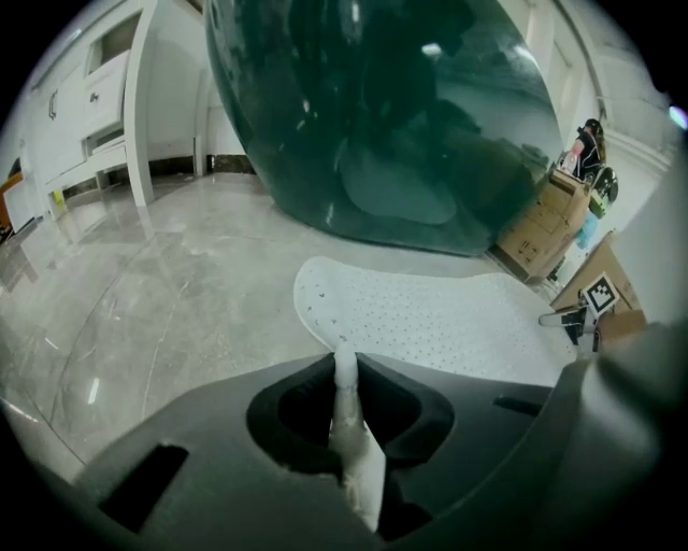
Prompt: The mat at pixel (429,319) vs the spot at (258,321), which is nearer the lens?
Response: the spot at (258,321)

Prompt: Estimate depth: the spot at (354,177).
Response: approximately 25.7 cm

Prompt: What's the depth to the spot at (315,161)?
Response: approximately 23.7 cm

